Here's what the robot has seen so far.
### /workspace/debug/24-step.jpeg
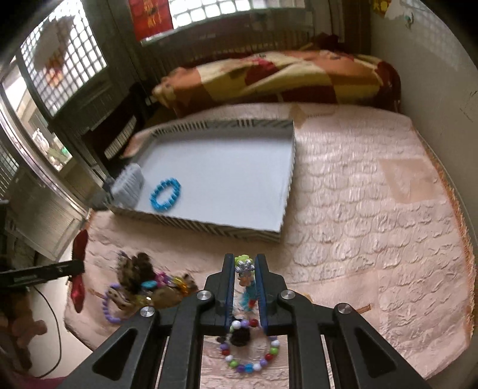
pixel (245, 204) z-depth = 10.2 inches
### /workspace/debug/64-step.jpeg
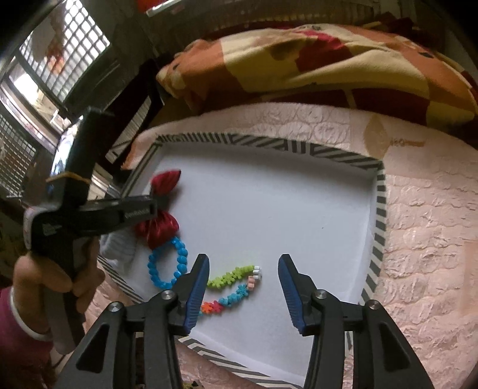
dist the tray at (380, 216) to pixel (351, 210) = 1.4 inches
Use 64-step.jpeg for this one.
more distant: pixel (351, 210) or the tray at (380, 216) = Pixel (351, 210)
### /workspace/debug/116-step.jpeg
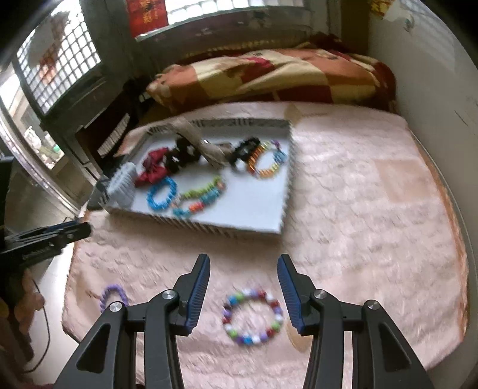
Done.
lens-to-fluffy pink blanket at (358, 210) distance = 9.1 inches
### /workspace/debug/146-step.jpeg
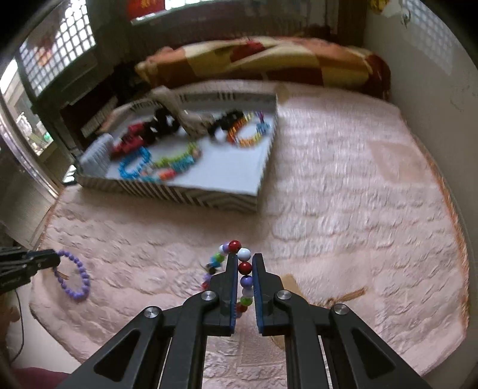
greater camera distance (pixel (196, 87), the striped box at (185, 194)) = Pixel (196, 87)
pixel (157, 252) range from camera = 7.1 inches
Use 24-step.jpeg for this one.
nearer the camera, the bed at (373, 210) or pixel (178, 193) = The bed at (373, 210)
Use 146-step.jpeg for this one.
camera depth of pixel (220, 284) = 3.5 inches
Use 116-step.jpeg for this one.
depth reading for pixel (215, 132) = 13.7 inches
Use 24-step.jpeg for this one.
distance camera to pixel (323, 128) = 12.7 inches
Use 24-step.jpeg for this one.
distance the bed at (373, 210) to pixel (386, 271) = 3.6 inches
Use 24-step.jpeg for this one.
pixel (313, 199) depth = 9.6 inches
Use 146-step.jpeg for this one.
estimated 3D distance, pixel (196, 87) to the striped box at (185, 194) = 11.8 inches
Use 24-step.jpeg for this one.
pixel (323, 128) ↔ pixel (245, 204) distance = 9.3 inches
